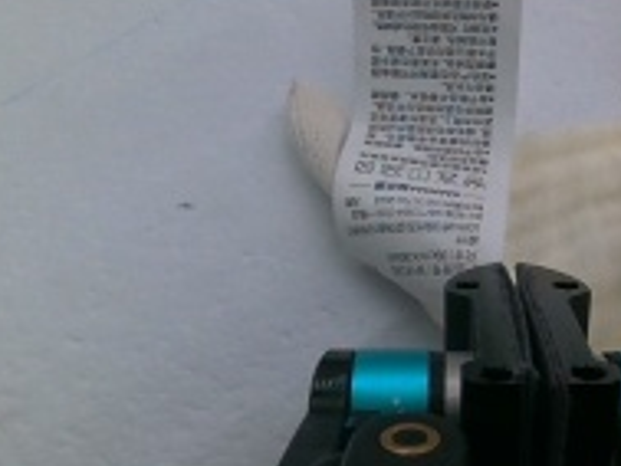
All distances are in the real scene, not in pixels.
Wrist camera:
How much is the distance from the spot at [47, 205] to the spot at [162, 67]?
About 0.035 meters, straight-line.
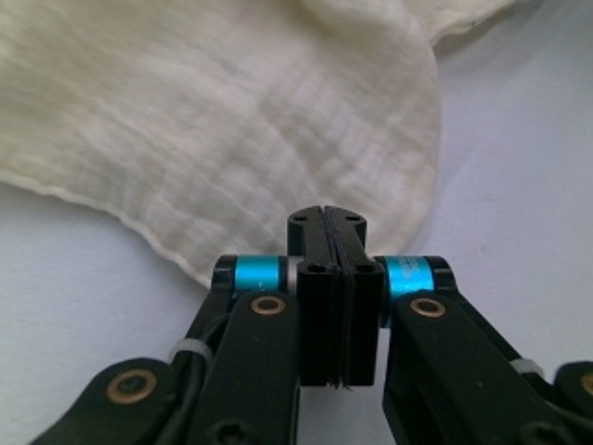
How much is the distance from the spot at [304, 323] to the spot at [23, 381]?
About 0.085 meters, straight-line.
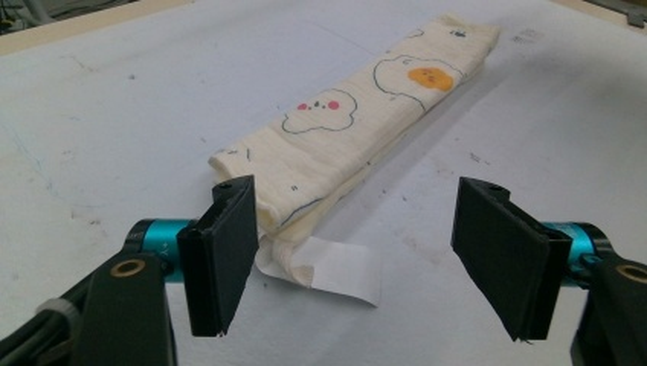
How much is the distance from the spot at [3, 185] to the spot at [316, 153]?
About 0.190 meters, straight-line.
